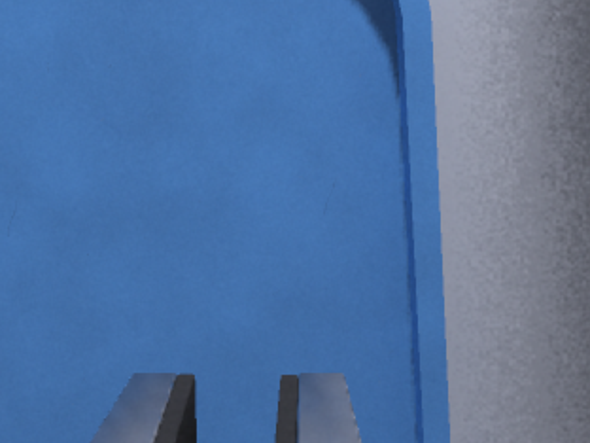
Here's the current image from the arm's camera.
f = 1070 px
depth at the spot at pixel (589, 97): 31 centimetres
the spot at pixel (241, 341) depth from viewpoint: 32 centimetres
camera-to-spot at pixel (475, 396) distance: 33 centimetres
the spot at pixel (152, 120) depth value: 31 centimetres
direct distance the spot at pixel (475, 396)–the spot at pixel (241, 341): 7 centimetres
